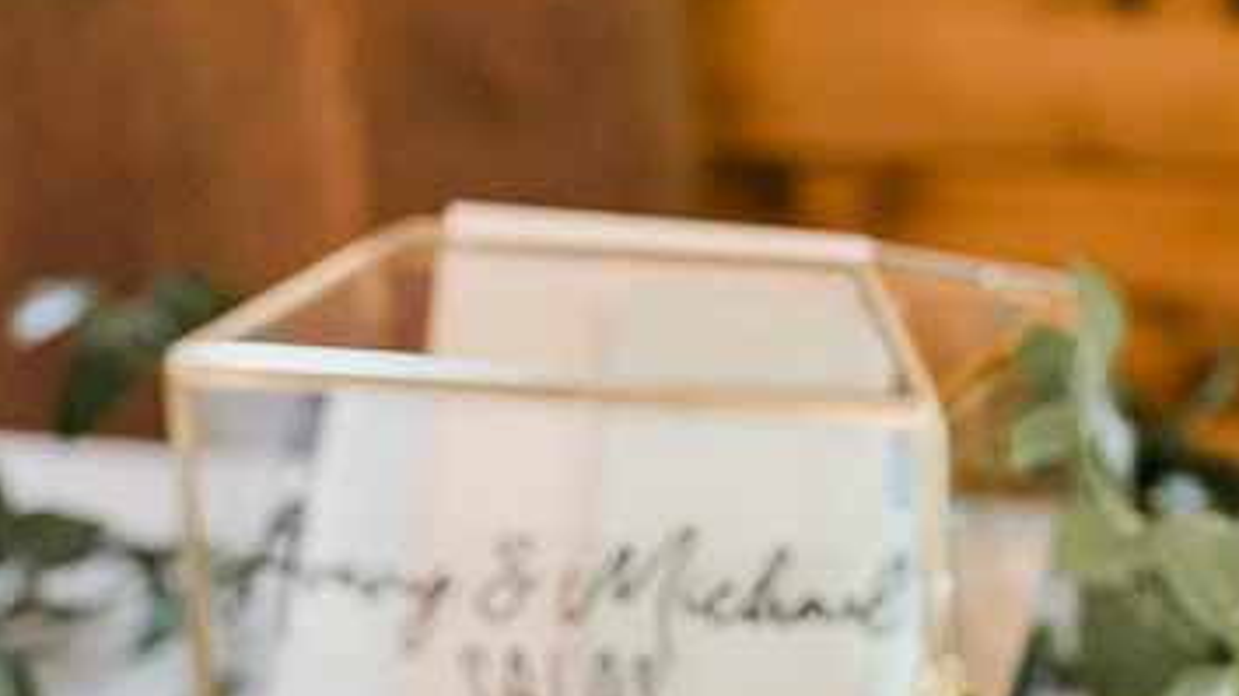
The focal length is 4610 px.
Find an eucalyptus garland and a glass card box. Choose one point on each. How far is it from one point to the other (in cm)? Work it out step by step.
Eucalyptus garland: at (1219, 596), depth ≈ 160.8 cm
Glass card box: at (621, 564), depth ≈ 158.5 cm
Gap in the image plane ≈ 20.7 cm
Depth gap = 160.8 - 158.5 = 2.3 cm
Distance = √(gap in the image plane² + depth gap²) = √(20.7² + 2.3²) = 20.8 cm
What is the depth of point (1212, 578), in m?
1.61
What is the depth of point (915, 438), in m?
1.54
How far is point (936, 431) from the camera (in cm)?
153.5
